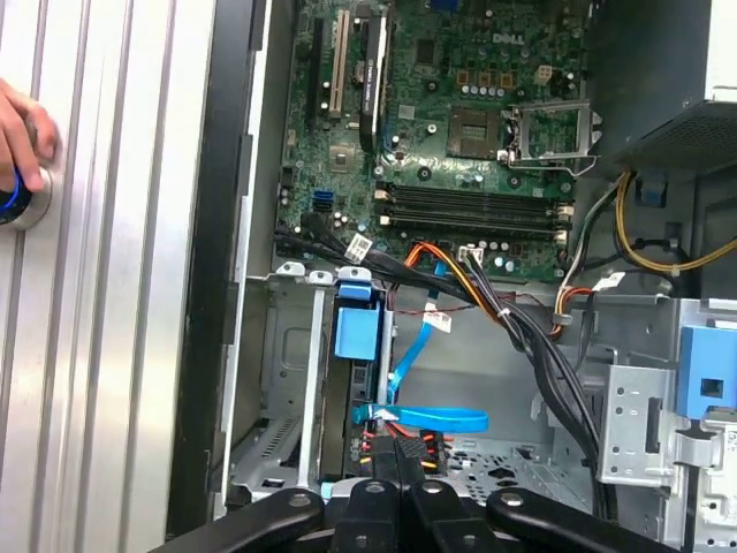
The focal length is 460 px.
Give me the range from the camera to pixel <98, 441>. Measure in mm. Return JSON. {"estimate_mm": 404}
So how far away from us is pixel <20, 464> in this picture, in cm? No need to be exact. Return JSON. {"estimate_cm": 40}
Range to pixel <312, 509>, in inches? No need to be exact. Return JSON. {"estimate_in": 4}
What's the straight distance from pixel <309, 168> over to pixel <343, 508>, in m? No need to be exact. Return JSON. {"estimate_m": 0.32}
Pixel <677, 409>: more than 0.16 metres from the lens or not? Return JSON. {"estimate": true}
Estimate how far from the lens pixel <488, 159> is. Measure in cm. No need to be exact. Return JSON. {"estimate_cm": 38}
